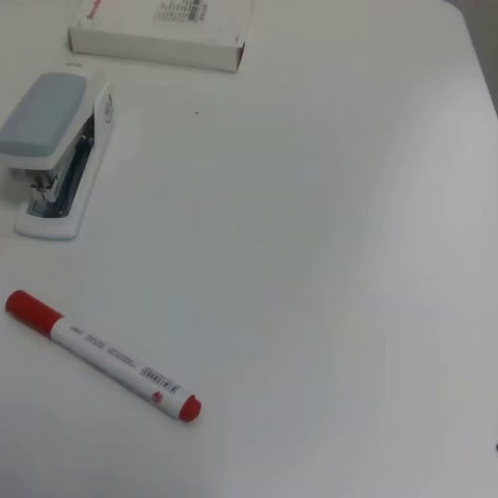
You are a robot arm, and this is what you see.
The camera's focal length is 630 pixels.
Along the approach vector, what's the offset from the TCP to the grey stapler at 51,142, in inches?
11.8 inches
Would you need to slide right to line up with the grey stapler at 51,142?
no
